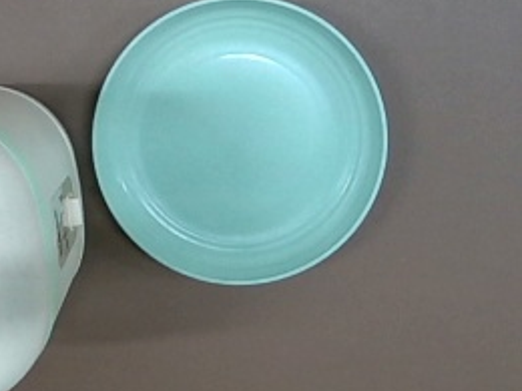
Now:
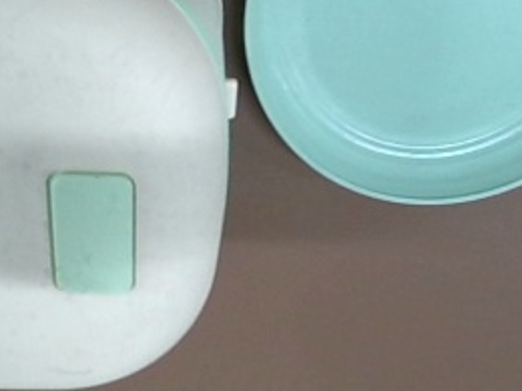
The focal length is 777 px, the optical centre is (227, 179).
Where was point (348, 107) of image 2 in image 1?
[188, 219]
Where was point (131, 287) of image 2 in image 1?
out of view
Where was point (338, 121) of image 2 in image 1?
[182, 230]
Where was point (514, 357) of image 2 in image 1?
out of view
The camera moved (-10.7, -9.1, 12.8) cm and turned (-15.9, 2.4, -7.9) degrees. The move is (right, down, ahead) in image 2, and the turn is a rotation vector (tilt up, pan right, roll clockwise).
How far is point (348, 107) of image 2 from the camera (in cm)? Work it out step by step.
Match in image 1: (188, 219)
Lens distortion: small
With the camera's turn undone = (188, 219) rotated by (15.9, -2.4, 7.9) degrees = (164, -8)
Shift in x = 164 − 348 = -184 px
Pixels from centre = 164 − 227 = -63 px
Depth = (focal length × move right − pixels from centre × move ahead) ÷ shift = (777 × (-10.7) − (-63) × 12.8) ÷ (-184) = (-8313.9 − (-806.4)) ÷ (-184) = -7507.5 ÷ (-184) = 40.8 cm
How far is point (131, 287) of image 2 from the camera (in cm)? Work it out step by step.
Match in image 1: out of view, so can't triangulate
Depth ≈ 25.0 cm
